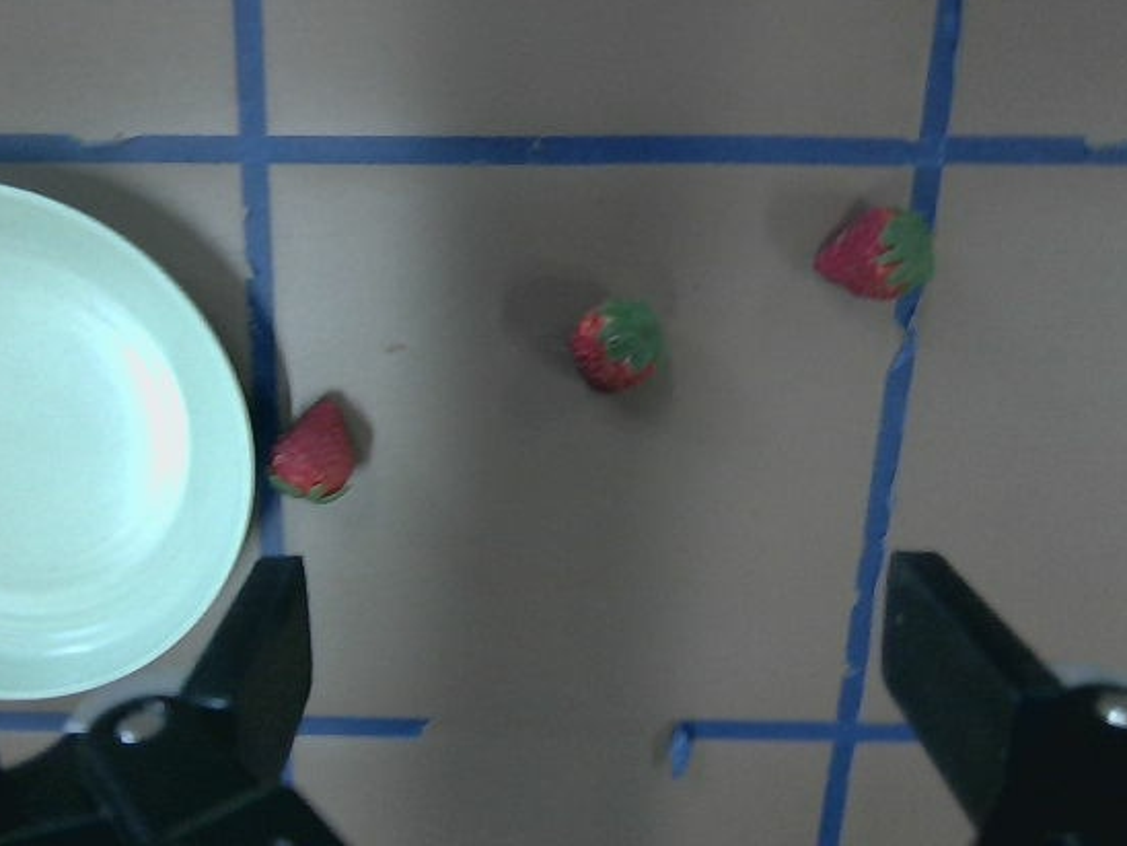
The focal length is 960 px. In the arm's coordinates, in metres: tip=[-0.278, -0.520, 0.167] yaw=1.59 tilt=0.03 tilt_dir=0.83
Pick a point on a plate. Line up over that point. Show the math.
Plate: pixel (52, 443)
Spot straight below the gripper: (555, 330)
Gap right in the image ≈ -0.191 m
Gap up in the image ≈ -0.039 m
Image right, in the arm's axes = (cos(yaw), sin(yaw)) = (cos(1.59), sin(1.59)) = (-0.019, 1.000)
Image up, in the arm's axes = (-sin(yaw), cos(yaw)) = (-1.000, -0.019)
Move = gap right · image right + gap up · image up = -0.191 · (-0.019, 1.000) + (-0.039) · (-1.000, -0.019) = (0.043, -0.190) m
Goal = tip + move = (-0.278, -0.520) + (0.043, -0.190) = (-0.235, -0.710) m
Distance to move = √(0.043² + (-0.190)²) = 0.195 m
Lined up before moving (within 0.02 m)? 0.195 ≥ 0.02, so no
